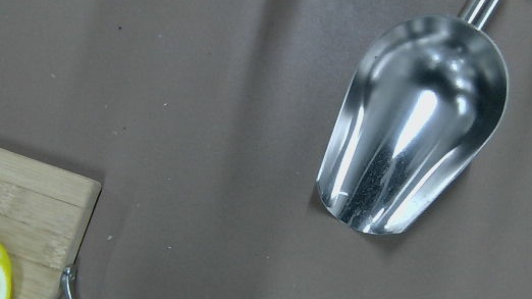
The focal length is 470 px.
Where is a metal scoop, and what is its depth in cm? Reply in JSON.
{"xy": [425, 101], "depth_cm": 31.0}
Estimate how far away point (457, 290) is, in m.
0.330
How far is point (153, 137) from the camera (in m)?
0.343
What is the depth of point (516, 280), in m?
0.330
